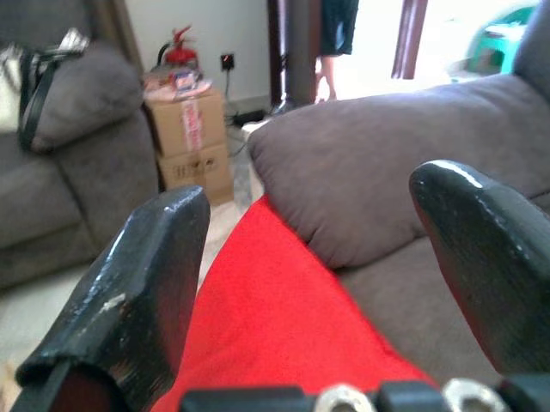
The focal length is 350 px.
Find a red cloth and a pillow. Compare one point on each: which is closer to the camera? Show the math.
Red cloth: at (276, 321), depth ≈ 35.4 cm
Pillow: at (113, 86), depth ≈ 77.3 cm
Compare the depths: 35.4 < 77.3
Closer: red cloth
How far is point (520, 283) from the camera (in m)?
0.06
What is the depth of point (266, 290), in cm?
38.3
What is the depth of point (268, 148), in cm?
47.8
